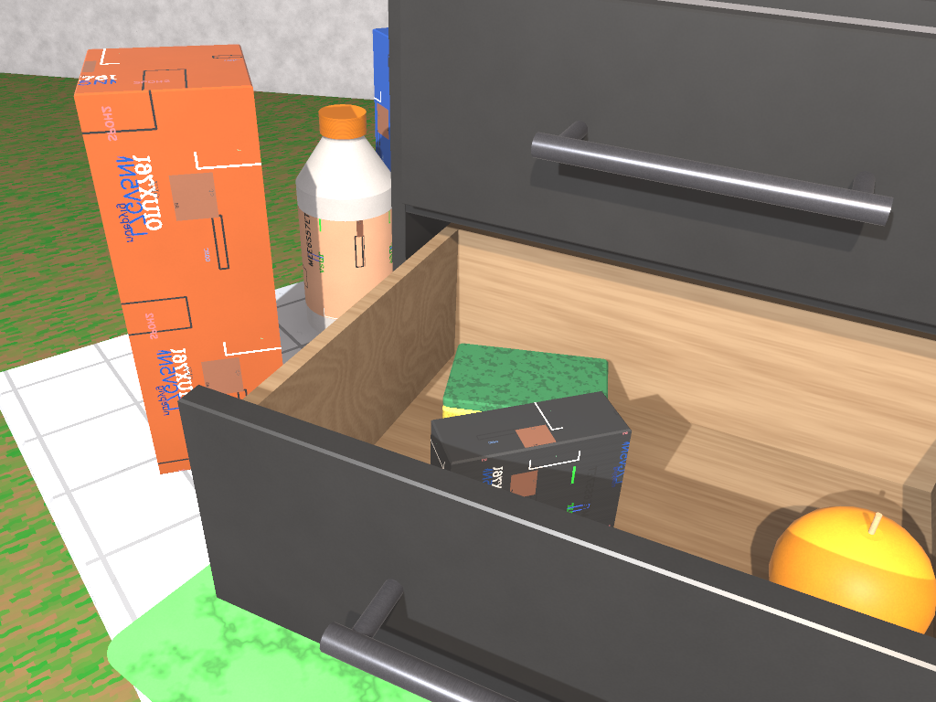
Query: Roughly how far is pixel column 395, row 438 from pixel column 556, row 319 in the actual scene, in mm?
Result: 120 mm
Query: Could you check if the bottle at column 343, row 217 is closer to the camera than 800 mm?
Result: yep
Query: How far is the box at column 183, row 222 from where the picture was taken, in mm?
Result: 381 mm
Query: distance from pixel column 701, row 332 to the bottle at column 343, row 217, in mm?
Result: 233 mm
Query: i need the depth for pixel column 273, row 228
Use mm.
Result: 2372 mm
